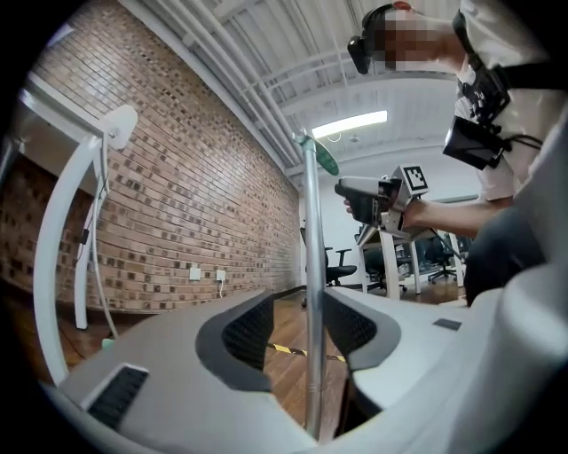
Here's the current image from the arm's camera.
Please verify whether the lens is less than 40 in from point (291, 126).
Nope
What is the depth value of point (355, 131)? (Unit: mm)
2111 mm
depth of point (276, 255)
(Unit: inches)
78.4 in
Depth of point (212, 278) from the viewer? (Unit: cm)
99.1 cm
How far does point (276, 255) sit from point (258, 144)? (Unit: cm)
176.7 cm
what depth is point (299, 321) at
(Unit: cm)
97.6 cm
